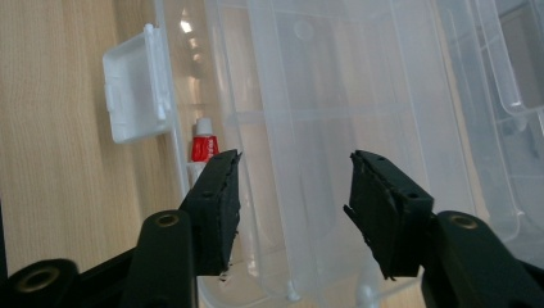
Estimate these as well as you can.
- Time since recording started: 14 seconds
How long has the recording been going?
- 14 seconds
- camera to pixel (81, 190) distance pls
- 222 millimeters
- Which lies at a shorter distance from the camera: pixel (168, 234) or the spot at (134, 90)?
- pixel (168, 234)
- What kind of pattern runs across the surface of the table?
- Woodgrain
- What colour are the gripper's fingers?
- Black
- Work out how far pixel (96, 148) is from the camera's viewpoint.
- 231 millimeters
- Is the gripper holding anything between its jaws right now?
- No, its jaws are open and nothing is gripped between them.
